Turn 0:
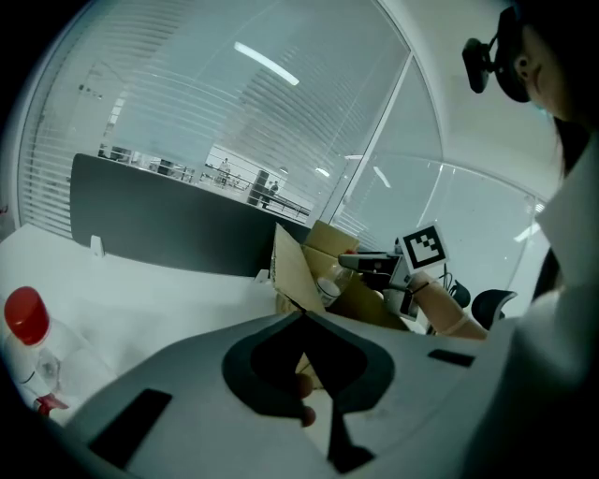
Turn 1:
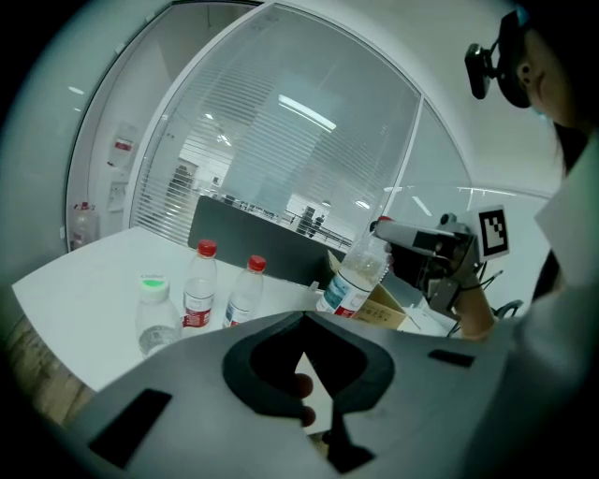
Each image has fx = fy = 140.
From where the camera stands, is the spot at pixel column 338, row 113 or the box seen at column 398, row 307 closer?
the box seen at column 398, row 307
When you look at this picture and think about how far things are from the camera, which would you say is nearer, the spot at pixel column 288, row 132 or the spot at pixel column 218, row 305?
the spot at pixel column 218, row 305
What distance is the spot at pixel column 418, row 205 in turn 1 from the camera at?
81.5 cm
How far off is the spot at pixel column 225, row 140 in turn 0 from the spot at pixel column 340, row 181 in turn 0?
45.6 cm
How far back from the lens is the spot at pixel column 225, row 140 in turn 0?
32.1 cm
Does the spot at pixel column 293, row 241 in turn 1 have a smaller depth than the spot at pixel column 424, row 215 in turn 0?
yes
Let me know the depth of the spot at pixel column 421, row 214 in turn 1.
84.4 cm
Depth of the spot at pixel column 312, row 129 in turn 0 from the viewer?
41.0 cm
